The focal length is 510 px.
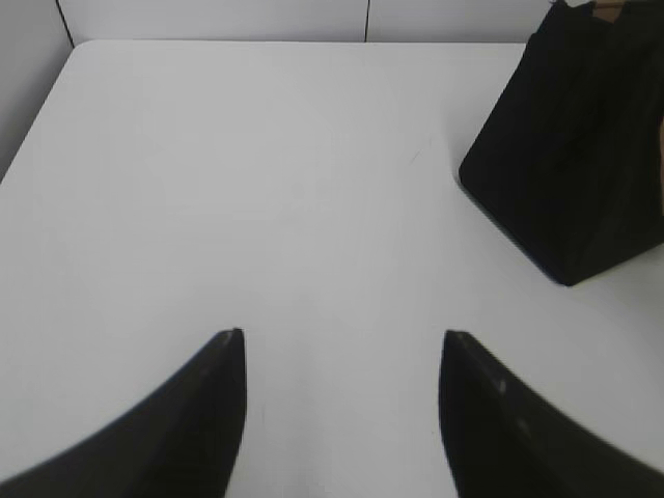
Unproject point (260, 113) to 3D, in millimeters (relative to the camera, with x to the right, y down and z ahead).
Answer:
(-79, -131, 567)

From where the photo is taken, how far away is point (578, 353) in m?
0.385

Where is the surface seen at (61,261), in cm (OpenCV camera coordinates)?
(-22.1, 2.5, 42.2)

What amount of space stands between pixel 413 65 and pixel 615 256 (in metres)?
0.346

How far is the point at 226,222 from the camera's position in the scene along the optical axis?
459mm

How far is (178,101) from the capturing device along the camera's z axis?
1.894 ft

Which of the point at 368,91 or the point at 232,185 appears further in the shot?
the point at 368,91

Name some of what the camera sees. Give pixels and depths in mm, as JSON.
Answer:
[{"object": "bag", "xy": [581, 157], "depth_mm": 378}]

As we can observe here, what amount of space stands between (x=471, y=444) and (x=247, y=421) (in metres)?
0.273

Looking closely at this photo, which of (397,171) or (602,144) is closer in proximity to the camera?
(602,144)

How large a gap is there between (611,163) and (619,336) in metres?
0.135

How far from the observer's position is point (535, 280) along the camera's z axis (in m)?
0.428

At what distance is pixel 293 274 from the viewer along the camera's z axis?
423 mm

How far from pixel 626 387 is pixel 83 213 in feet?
1.505

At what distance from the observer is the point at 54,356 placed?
36.6 centimetres

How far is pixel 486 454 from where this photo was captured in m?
0.089

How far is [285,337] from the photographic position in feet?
1.258

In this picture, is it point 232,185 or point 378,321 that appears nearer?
point 378,321
